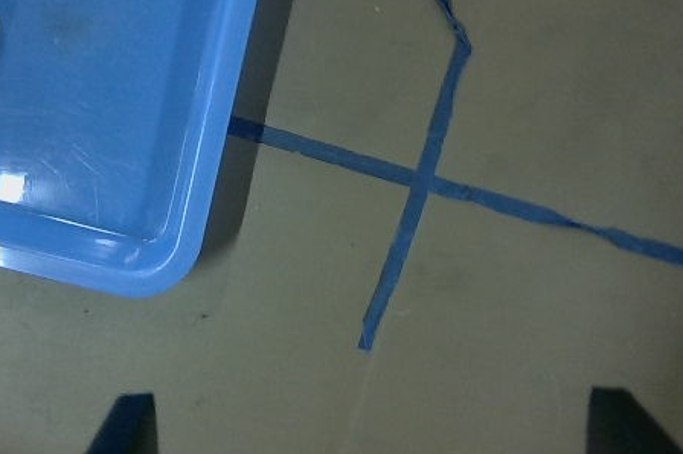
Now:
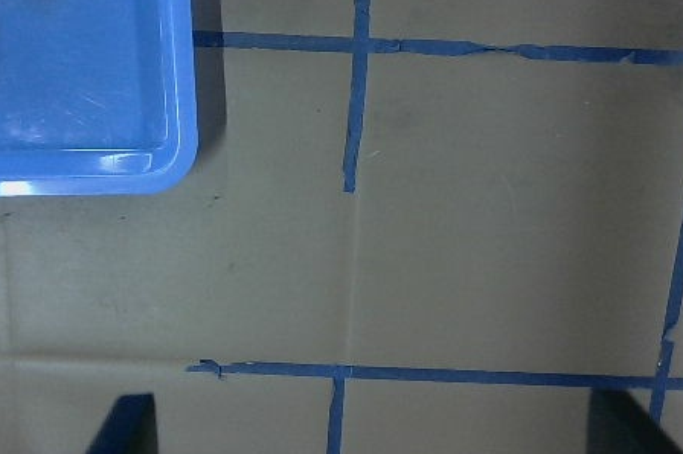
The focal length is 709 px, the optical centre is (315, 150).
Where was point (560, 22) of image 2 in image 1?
[664, 214]
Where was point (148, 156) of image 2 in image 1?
[137, 248]
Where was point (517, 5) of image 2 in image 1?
[618, 182]
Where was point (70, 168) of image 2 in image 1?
[40, 240]
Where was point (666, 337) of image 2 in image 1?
out of view
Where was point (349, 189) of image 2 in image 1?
[365, 347]
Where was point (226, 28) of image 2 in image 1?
[269, 122]
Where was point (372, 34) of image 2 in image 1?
[439, 172]
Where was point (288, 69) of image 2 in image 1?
[330, 187]
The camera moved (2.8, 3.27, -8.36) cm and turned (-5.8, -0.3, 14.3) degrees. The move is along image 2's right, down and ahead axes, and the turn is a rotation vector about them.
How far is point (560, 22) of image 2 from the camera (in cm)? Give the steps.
In image 1: (664, 214)
Lens distortion: small
Corrected for the turn = (664, 214) rotated by (5.8, 0.3, -14.3) degrees = (665, 54)
Shift in x = 665 − 560 = 105 px
Pixels from centre = 665 − 315 = 350 px
Depth = (focal length × move right − pixels from centre × move ahead) / shift = (709 × 2.8 − 350 × (-8.36)) / 105 = (1985.2 − (-2926)) / 105 = 4911.2 / 105 = 46.8 cm
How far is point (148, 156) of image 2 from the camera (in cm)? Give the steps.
In image 1: (137, 248)
Lens distortion: small
Corrected for the turn = (137, 248) rotated by (5.8, 0.3, -14.3) degrees = (163, 216)
Shift in y = 216 − 156 = 60 px
Pixels from centre = 216 − 150 = 66 px
Depth = (focal length × move down − pixels from centre × move ahead) / shift = (709 × 3.27 − 66 × (-8.36)) / 60 = (2318.43 − (-551.76)) / 60 = 2870.19 / 60 = 47.8 cm
